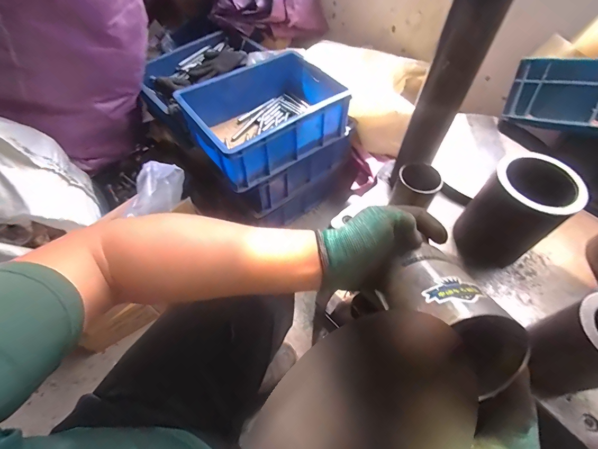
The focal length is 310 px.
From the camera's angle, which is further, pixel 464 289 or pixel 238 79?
pixel 238 79

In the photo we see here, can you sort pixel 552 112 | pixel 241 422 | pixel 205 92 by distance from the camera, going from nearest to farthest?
pixel 552 112 < pixel 241 422 < pixel 205 92

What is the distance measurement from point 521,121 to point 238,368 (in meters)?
0.721

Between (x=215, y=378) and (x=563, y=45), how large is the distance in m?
0.947

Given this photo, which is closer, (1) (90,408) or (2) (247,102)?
(1) (90,408)

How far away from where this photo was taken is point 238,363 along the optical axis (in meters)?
0.437

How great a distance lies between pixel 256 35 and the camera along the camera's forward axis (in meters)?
1.084

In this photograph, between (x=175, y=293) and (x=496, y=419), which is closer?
(x=496, y=419)

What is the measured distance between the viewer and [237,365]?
1.432 ft

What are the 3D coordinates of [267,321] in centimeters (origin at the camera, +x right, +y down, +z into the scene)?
(-4.5, 14.0, 45.0)

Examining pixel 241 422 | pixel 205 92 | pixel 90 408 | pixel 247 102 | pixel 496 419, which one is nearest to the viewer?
pixel 496 419

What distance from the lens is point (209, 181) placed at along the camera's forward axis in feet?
3.341

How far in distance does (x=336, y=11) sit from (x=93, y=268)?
125.2 cm

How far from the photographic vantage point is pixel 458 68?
0.423m

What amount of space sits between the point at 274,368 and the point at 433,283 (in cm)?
63.1

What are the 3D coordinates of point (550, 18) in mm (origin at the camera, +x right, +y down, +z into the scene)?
(639, -523, 790)

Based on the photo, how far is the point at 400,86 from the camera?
0.998 meters

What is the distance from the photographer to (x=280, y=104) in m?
0.985

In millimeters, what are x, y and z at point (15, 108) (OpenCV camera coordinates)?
(-730, -299, 801)

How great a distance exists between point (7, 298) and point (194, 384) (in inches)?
9.98

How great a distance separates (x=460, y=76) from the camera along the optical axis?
432mm

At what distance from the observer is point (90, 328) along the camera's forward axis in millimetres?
754

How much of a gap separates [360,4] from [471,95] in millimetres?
502
